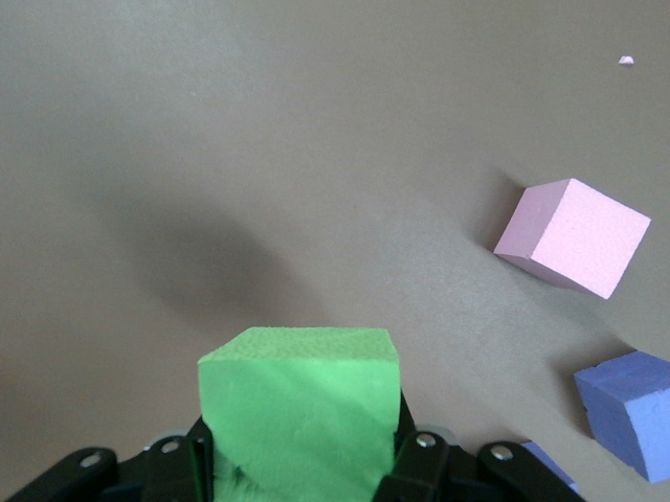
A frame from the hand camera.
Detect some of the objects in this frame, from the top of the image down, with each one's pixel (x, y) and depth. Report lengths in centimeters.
1. pink foam cube: [566, 233], 26.3 cm
2. blue foam block: [626, 398], 27.6 cm

